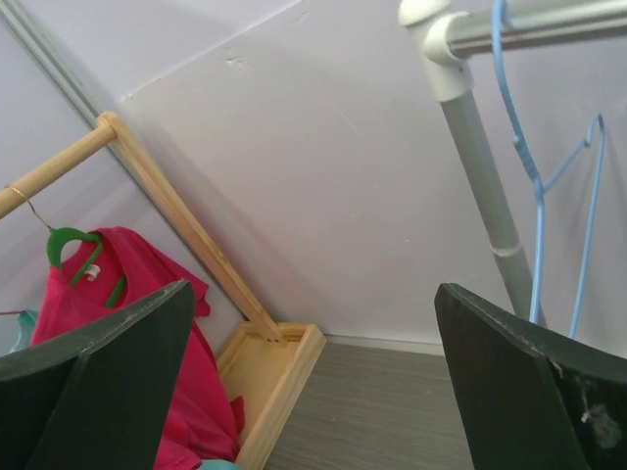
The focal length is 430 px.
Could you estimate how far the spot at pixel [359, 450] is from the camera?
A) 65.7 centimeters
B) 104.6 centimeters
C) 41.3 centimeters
A
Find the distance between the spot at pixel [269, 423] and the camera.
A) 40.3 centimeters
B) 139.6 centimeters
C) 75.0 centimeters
C
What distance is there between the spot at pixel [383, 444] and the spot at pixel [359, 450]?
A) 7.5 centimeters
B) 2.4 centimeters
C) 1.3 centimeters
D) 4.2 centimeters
D
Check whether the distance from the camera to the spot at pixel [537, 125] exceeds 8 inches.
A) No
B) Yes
B
